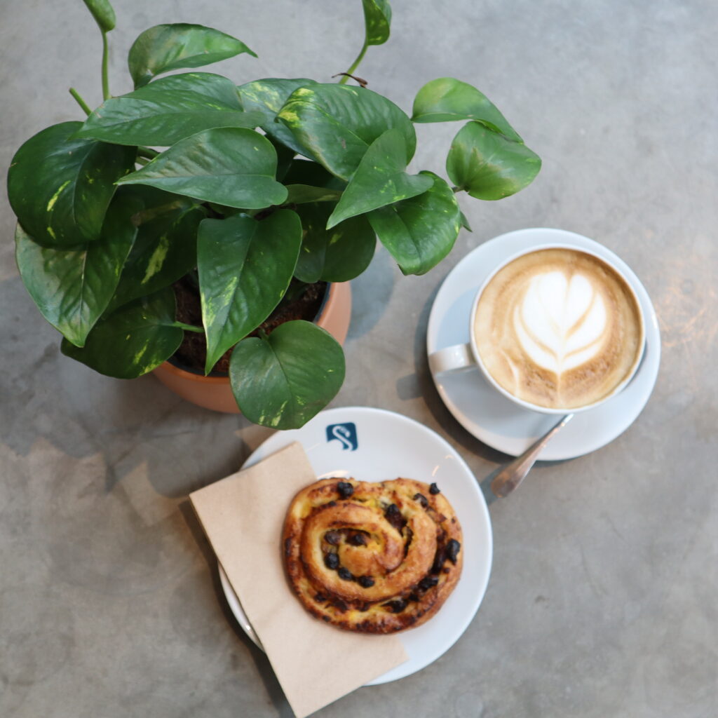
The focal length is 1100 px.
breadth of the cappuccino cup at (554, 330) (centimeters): 10.5
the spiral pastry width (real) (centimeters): 11.5
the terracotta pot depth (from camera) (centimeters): 63.6
